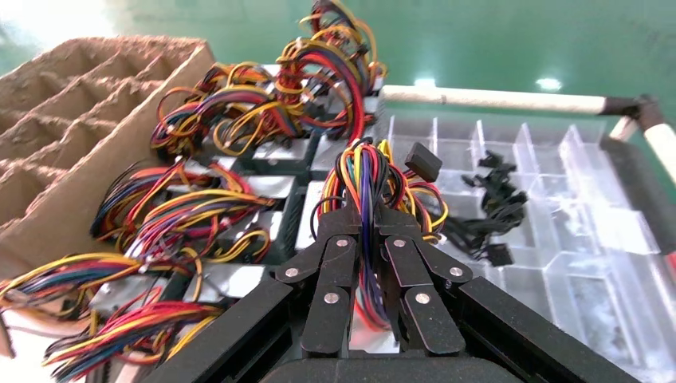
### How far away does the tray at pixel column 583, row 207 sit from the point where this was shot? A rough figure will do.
The tray at pixel column 583, row 207 sits 49 cm from the camera.

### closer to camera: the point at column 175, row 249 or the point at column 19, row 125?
Of the two, the point at column 175, row 249 and the point at column 19, row 125, the one nearest the camera is the point at column 175, row 249.

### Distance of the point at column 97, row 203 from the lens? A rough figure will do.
Measured from the camera, the point at column 97, row 203 is 38 cm away.

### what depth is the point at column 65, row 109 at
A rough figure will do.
The point at column 65, row 109 lies at roughly 51 cm from the camera.

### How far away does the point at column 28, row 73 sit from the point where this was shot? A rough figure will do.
The point at column 28, row 73 appears at a camera distance of 53 cm.

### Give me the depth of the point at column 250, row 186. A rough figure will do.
From where the picture was taken, the point at column 250, row 186 is about 38 cm away.

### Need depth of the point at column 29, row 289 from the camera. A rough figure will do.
The point at column 29, row 289 is at a depth of 27 cm.

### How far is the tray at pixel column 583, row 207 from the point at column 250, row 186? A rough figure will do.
The 3D distance between the tray at pixel column 583, row 207 and the point at column 250, row 186 comes to 46 cm.

